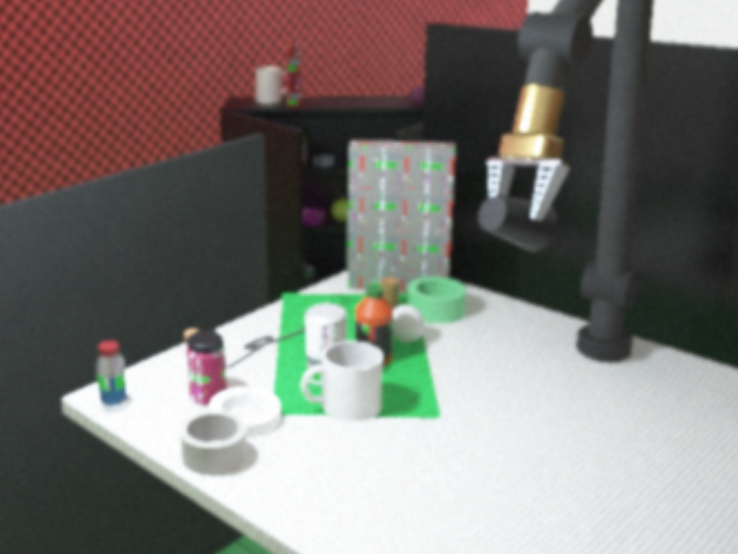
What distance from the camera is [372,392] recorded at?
55.67 inches

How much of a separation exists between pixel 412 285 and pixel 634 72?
56.7 centimetres

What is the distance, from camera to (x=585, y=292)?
5.279ft

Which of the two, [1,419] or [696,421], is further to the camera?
[1,419]

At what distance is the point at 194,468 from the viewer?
4.175 ft

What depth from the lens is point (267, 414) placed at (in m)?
1.381

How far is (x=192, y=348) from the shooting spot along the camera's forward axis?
4.604ft

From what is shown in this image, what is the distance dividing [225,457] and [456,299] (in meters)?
0.621

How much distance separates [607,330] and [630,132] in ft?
1.124

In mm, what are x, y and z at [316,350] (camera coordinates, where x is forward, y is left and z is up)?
(1484, 88, -119)

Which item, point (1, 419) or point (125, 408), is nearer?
point (125, 408)

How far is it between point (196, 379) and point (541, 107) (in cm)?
64.8

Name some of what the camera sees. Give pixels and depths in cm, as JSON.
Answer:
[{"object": "box", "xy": [399, 212], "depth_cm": 179.6}, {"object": "mug", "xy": [350, 388], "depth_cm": 139.7}, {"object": "can", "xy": [323, 334], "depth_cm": 146.9}]

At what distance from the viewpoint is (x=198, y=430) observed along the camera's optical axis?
133.2 cm

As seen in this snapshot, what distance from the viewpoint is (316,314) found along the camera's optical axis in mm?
1478

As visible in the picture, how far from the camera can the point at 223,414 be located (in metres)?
1.332

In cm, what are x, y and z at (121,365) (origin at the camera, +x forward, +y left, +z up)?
(138.8, 38.6, -14.1)
